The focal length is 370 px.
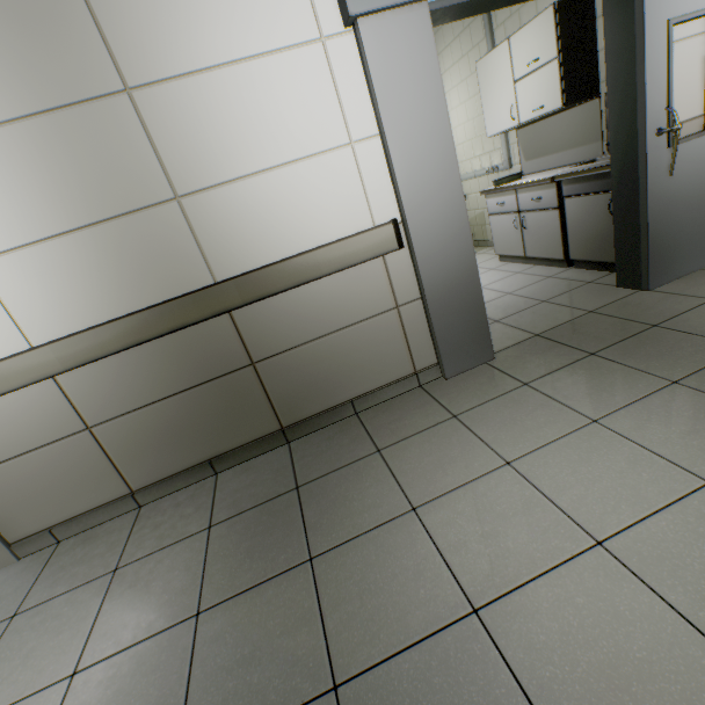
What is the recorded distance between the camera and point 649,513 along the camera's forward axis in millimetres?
1330

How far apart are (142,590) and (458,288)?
239 centimetres

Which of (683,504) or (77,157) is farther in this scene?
(77,157)

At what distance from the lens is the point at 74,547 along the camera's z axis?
2221 mm

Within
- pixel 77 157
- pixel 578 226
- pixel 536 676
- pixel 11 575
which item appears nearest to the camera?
pixel 536 676

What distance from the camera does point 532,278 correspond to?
157 inches

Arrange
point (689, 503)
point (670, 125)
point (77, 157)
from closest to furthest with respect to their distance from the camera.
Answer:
point (689, 503), point (77, 157), point (670, 125)

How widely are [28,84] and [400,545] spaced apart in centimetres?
262

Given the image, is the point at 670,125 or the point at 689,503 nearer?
the point at 689,503

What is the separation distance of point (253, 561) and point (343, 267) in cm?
162

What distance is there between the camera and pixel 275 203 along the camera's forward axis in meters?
2.10

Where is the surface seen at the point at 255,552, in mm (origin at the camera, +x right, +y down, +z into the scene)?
(-454, 939, 1748)

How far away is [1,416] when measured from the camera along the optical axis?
6.75 feet

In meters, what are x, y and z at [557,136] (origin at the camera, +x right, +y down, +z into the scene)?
(2.26, -2.39, 4.07)

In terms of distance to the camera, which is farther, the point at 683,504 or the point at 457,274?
the point at 457,274

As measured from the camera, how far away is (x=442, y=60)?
17.7 ft

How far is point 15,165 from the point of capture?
5.80 ft

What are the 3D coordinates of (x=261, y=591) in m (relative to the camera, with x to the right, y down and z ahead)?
(-0.38, 1.00, 1.55)

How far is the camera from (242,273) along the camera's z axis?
212 centimetres

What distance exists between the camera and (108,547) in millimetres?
2122

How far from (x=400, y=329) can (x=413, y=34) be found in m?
1.62

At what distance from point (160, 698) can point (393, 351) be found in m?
1.98

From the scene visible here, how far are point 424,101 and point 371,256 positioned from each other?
0.89 metres
